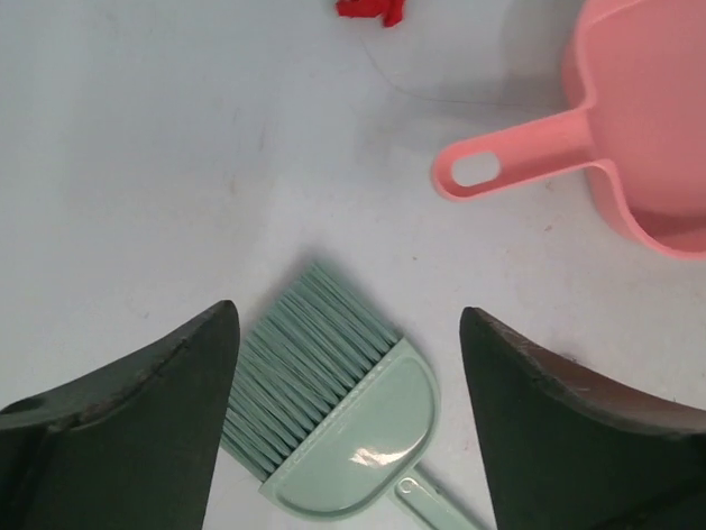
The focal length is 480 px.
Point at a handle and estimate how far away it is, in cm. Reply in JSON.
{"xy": [541, 148], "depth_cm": 22.5}
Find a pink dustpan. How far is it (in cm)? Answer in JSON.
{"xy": [693, 126], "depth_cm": 24.2}
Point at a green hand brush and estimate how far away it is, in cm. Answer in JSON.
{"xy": [332, 411], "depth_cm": 26.9}
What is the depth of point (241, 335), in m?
0.277
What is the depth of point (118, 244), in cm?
28.5
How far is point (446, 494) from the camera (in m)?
0.267
